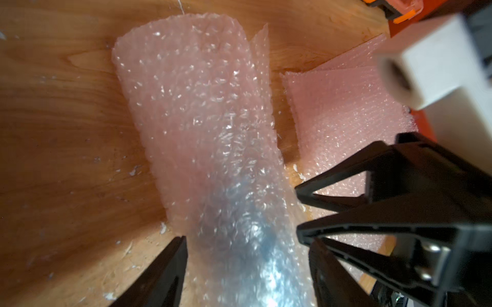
gripper to the bubble wrap sheet @ [347, 113] move?? left right up down fwd back
A rough figure will do.
Right: 6 inches, up: 0 inches, forward: 8 inches.
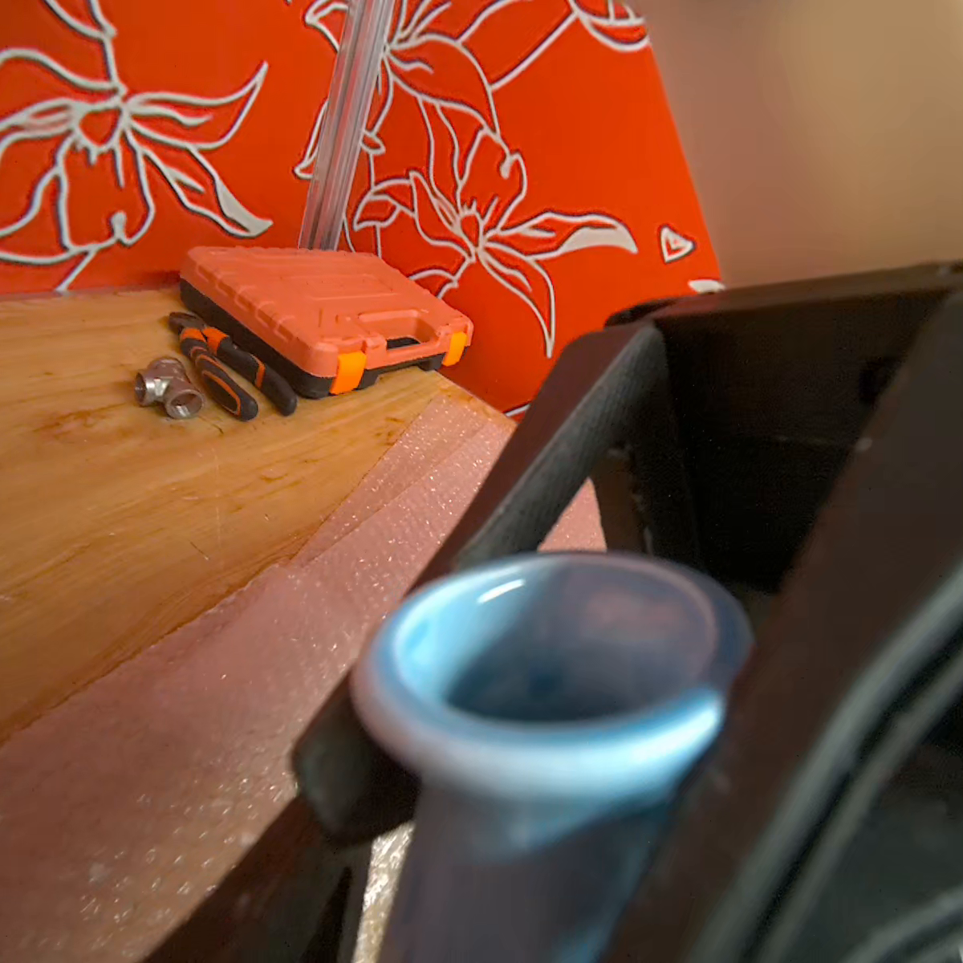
gripper to the bubble wrap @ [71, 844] move?? left right up down fwd back
A rough figure will do.
Left: 8 inches, down: 5 inches, forward: 3 inches.
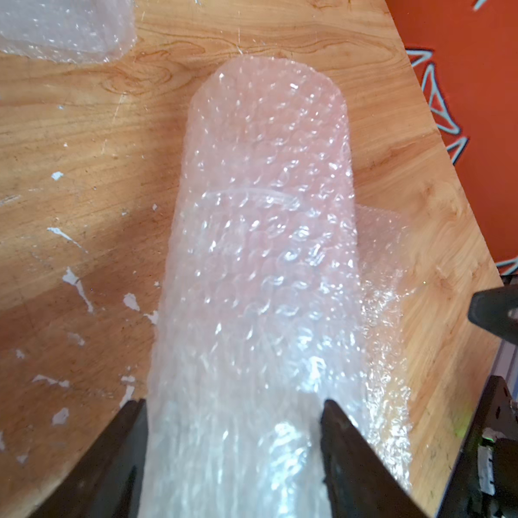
gripper to the bubble wrap @ [71, 31] move?? left right up down fwd back
A rough figure will do.
Left: 3 inches, up: 5 inches, forward: 5 inches.
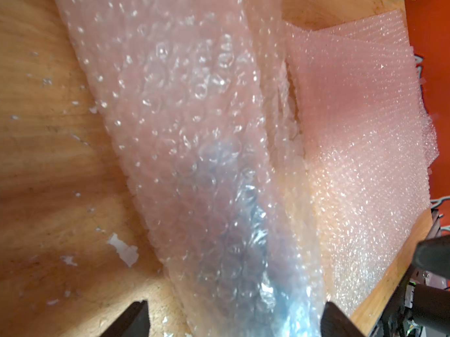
gripper to the bubble wrap @ [174, 64] move?? left right up down fwd back
A rough figure will do.
Left: 1 inch, up: 4 inches, forward: 2 inches.
